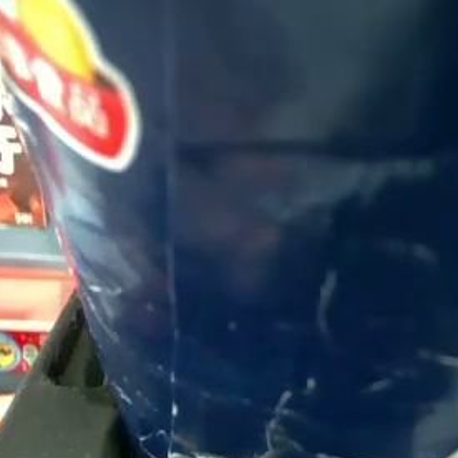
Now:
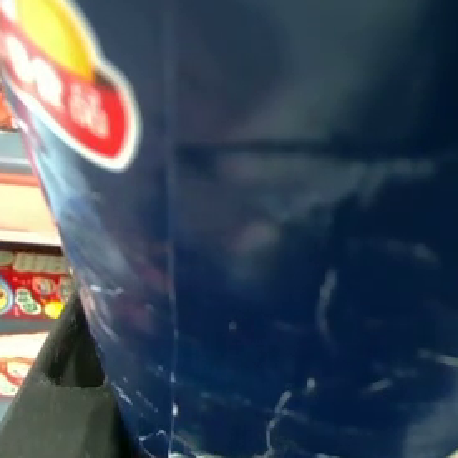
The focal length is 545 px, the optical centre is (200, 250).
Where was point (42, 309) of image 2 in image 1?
hidden
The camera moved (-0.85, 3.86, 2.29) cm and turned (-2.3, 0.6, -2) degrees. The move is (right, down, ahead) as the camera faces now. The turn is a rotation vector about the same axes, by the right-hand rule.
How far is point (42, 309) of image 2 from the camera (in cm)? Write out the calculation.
In image 1: hidden, so can't triangulate
Depth by eye ≈ 70.6 cm
